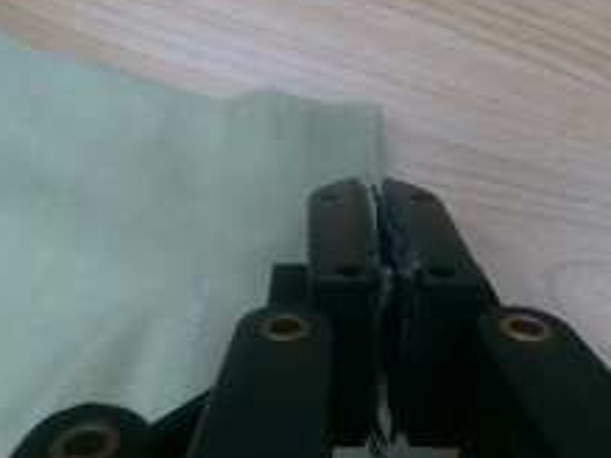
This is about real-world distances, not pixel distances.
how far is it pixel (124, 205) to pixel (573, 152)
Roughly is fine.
Best guess: 4 inches.
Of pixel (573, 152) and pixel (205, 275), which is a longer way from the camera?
Pixel (573, 152) is more distant.
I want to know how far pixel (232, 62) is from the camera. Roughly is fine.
5 inches or so.
